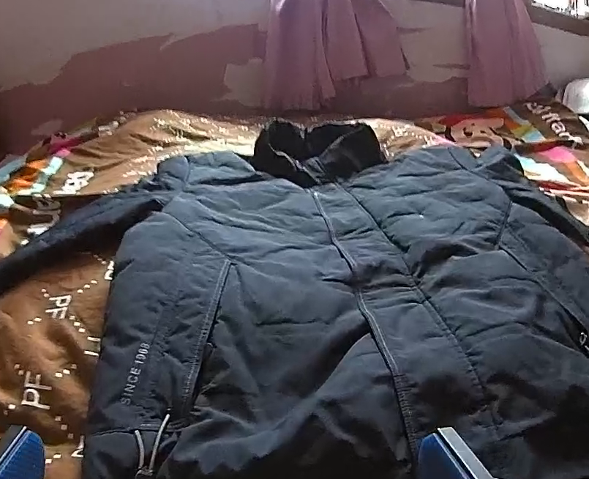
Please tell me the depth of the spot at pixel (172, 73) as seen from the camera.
1.471 m
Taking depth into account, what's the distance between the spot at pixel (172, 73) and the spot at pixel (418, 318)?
1.379 m
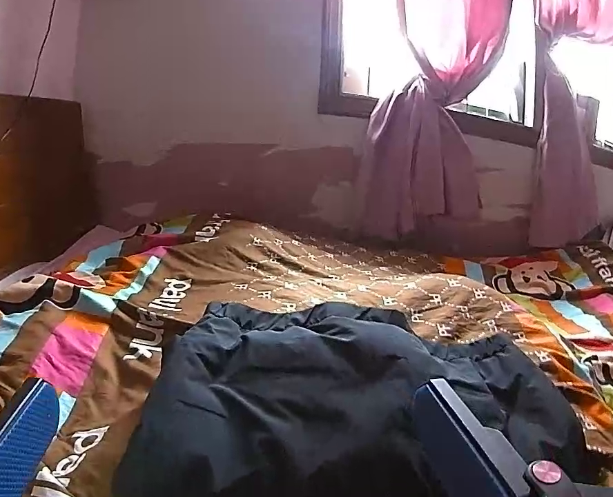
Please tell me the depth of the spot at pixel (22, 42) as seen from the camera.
1.066 m
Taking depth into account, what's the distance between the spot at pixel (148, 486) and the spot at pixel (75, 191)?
1.362 m
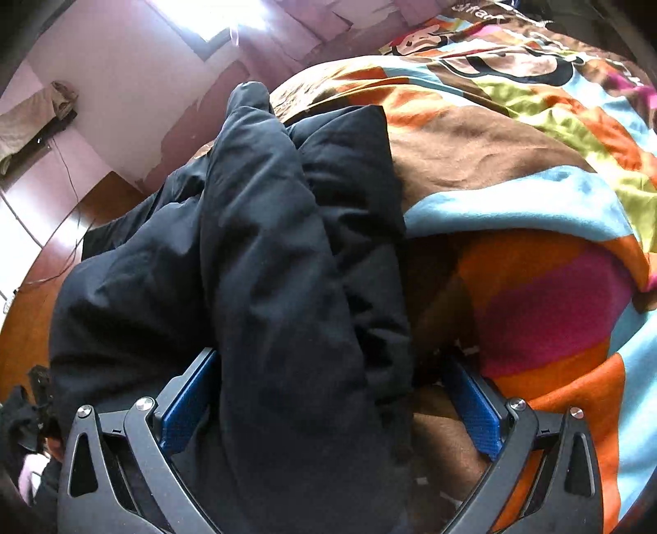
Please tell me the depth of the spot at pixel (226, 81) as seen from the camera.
0.878 m
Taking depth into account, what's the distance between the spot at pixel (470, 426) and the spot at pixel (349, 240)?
0.081 m
